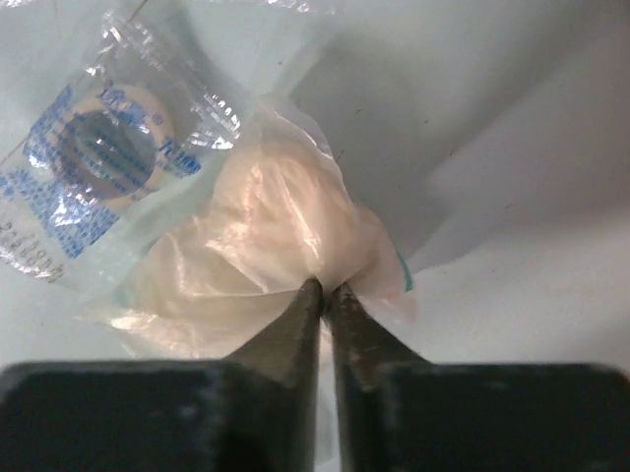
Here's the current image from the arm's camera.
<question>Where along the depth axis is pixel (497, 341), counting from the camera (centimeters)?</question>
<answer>18.3 centimetres</answer>
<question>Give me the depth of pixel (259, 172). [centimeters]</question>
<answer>12.9 centimetres</answer>
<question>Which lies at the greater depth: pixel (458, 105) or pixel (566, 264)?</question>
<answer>pixel (566, 264)</answer>
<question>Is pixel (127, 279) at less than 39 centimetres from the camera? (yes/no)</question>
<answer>yes</answer>
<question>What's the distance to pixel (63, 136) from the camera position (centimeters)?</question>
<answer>13.1 centimetres</answer>
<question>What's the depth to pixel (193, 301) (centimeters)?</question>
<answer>14.6 centimetres</answer>
